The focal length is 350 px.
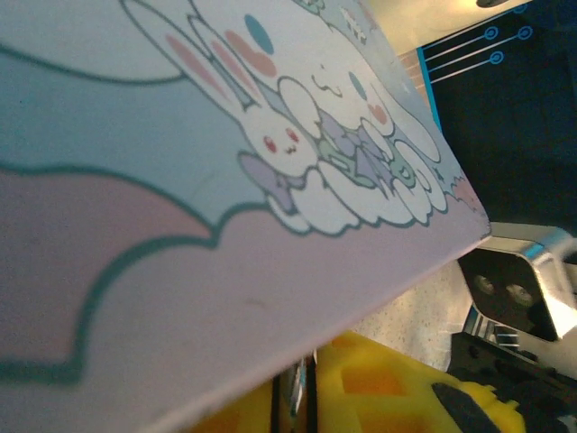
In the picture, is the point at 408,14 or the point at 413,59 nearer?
the point at 408,14

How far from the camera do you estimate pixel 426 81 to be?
569mm

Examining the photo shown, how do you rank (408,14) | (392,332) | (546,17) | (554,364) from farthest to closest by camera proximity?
1. (546,17)
2. (408,14)
3. (392,332)
4. (554,364)

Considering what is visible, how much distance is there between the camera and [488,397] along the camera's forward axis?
0.141m

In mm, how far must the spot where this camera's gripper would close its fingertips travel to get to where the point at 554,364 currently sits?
134

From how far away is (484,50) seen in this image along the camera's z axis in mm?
525

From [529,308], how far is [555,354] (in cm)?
3.3

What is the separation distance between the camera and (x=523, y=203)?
54.1 cm

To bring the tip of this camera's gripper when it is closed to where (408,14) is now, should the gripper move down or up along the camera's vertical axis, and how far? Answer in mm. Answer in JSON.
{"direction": "up", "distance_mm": 231}

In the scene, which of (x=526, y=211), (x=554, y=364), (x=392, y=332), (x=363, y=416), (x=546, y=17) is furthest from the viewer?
(x=526, y=211)

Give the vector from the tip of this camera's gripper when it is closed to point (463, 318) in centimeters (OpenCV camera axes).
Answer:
(23.0, 10.2, 36.7)

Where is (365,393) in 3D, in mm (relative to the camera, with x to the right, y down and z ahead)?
(13, 31, 60)

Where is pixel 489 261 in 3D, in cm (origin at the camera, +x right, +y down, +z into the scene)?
(8.4, 1.9, 14.6)

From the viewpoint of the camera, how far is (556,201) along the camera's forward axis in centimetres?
51.6

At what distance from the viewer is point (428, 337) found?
35.2cm

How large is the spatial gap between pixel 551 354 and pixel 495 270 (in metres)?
0.049

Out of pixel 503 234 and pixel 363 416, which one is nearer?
pixel 363 416

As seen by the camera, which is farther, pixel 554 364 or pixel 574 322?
pixel 554 364

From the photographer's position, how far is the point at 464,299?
480 mm

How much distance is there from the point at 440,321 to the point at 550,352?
24.6 cm

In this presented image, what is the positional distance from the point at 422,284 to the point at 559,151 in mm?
330

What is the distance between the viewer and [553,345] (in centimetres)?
15.1

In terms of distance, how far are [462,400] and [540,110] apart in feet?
1.928

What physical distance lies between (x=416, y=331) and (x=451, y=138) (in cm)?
37.3

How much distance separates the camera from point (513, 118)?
52.4cm

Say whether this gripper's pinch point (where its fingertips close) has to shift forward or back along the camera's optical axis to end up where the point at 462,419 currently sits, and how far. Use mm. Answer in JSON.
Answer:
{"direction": "back", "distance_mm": 41}

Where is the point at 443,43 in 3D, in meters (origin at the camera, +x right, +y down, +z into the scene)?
(0.246, -0.274, 0.554)
